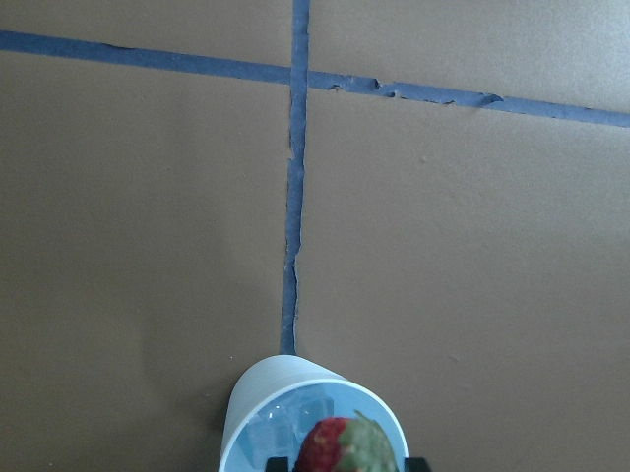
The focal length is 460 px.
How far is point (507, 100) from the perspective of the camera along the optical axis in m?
0.297

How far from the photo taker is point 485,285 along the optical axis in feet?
0.962

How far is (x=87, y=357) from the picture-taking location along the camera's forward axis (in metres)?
0.234

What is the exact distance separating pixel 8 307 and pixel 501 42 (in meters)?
0.324

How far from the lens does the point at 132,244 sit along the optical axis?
23.9 cm

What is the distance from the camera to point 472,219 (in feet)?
0.954

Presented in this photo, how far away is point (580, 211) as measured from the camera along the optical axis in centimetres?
31.2

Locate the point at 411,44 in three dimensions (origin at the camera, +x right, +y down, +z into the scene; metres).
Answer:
(0.059, -0.119, 0.280)

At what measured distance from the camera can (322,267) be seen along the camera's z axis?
0.871 feet

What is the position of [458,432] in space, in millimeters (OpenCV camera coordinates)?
(90, 122, 288)

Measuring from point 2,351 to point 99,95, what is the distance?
0.448 feet

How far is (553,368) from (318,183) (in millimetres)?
202

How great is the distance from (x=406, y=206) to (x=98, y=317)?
182mm

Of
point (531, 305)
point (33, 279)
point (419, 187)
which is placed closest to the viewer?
point (33, 279)

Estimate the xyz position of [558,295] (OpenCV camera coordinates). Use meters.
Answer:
(0.163, 0.038, 0.308)

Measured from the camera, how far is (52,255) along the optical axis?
23.0 cm

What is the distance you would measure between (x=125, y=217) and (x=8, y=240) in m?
0.055

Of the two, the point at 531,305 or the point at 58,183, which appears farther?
the point at 531,305

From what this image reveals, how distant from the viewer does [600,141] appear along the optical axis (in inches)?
12.48

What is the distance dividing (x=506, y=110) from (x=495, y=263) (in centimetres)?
9.9

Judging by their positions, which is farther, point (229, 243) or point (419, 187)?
point (419, 187)

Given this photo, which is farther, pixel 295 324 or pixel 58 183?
pixel 295 324

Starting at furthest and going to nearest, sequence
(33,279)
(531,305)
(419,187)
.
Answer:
(531,305)
(419,187)
(33,279)
